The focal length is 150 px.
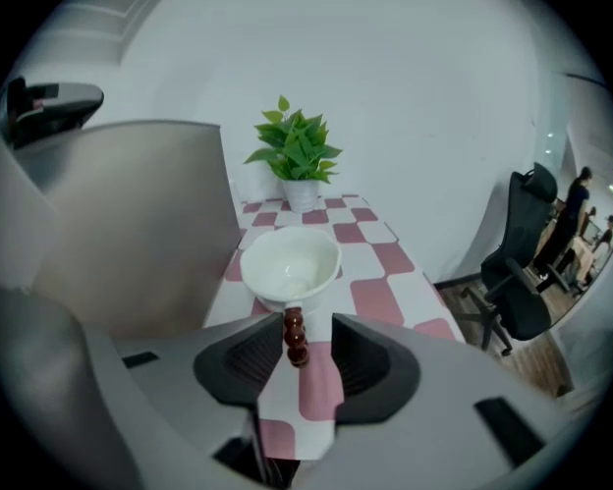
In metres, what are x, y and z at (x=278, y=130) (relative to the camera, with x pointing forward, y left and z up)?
(0.323, 0.073, 0.301)

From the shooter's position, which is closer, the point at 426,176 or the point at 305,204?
the point at 305,204

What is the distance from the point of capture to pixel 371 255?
0.270m

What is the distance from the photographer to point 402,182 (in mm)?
487

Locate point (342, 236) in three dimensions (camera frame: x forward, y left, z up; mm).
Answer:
(326, -81, 20)

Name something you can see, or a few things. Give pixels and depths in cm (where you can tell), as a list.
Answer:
- potted green plant [298,149]: 29.4 cm
- translucent grey basket [139,228]
- white cup [292,264]: 22.0 cm

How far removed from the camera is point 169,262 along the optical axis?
4.72 inches

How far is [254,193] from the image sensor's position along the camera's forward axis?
1.729 ft

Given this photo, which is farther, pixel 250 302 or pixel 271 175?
pixel 271 175

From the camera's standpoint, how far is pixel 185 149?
0.417ft

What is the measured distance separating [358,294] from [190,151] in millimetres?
302

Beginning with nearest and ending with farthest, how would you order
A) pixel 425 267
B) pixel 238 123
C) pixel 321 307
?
pixel 321 307, pixel 238 123, pixel 425 267

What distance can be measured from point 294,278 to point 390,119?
0.575m

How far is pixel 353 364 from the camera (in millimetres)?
80

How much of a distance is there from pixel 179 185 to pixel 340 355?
0.231 metres

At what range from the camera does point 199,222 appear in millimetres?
175

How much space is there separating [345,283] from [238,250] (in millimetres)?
225

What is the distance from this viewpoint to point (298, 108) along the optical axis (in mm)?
357
